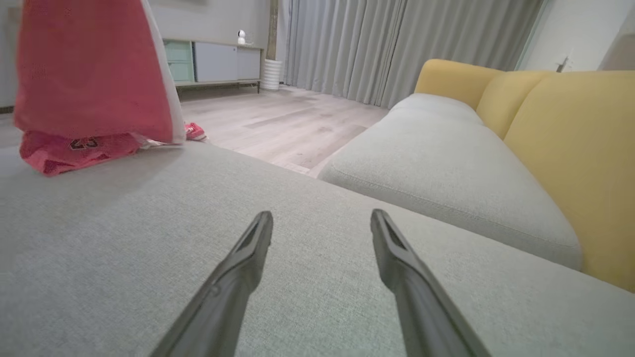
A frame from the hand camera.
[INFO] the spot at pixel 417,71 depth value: 3.12 m
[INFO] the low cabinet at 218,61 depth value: 2.28 m
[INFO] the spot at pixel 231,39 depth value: 2.72 m
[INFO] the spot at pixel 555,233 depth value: 0.44 m
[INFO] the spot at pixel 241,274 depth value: 0.08 m
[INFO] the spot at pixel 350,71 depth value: 3.47 m
